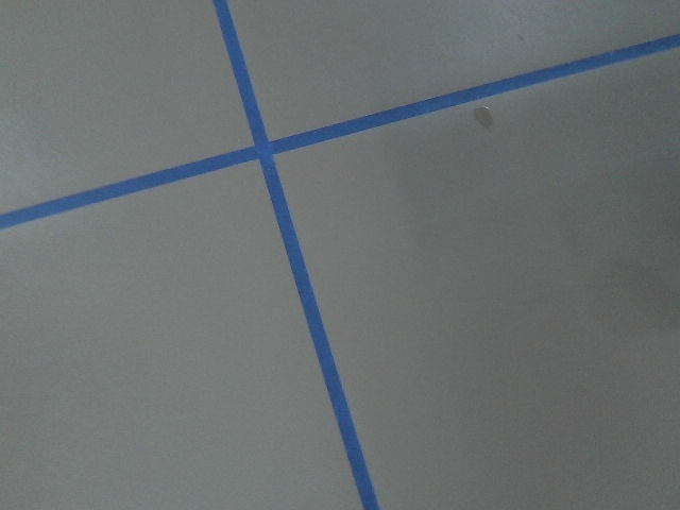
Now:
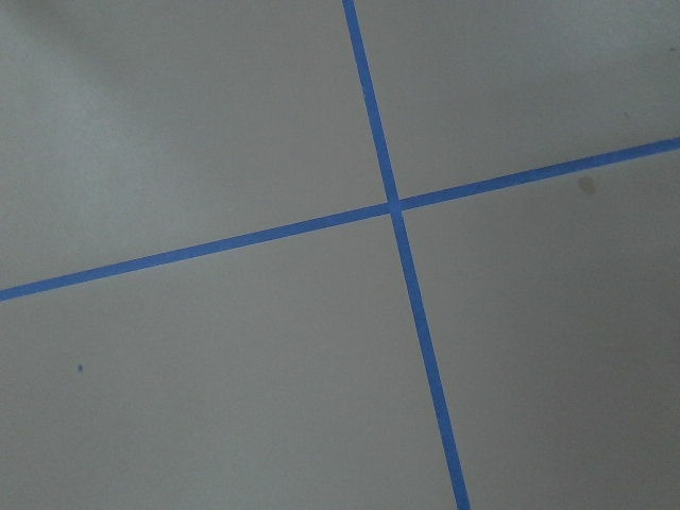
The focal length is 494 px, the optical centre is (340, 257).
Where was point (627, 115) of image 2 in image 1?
[521, 37]
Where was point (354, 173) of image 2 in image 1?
[212, 112]
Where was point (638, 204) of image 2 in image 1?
[539, 135]
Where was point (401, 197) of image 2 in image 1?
[271, 138]
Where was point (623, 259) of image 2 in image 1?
[528, 197]
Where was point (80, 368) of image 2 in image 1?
out of view
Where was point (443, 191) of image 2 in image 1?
[321, 130]
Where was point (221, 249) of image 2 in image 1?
[42, 215]
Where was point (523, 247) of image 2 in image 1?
[417, 190]
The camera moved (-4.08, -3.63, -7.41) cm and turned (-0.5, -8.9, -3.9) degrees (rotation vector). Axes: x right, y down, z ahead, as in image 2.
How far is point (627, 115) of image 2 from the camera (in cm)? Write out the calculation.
Same point in image 1: (521, 37)
Lens distortion: small
Without the rotation = (521, 37) rotated by (0.5, 8.9, 3.9) degrees = (631, 31)
Disparity in y = 31 - 115 = -84 px
Pixels from centre = 31 - 257 = -226 px
Depth = (focal length * move down - pixels from centre * move ahead) / disparity = (494 * (-3.63) - (-226) * (-7.41)) / (-84) = (-1793.22 - 1674.66) / (-84) = -3467.88 / (-84) = 41.3 cm
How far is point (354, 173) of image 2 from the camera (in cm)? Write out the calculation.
Same point in image 1: (212, 112)
Lens distortion: small
Without the rotation = (212, 112) rotated by (0.5, 8.9, 3.9) degrees = (301, 106)
Disparity in y = 106 - 173 = -67 px
Pixels from centre = 106 - 257 = -151 px
Depth = (focal length * move down - pixels from centre * move ahead) / disparity = (494 * (-3.63) - (-151) * (-7.41)) / (-67) = (-1793.22 - 1118.91) / (-67) = -2912.13 / (-67) = 43.5 cm
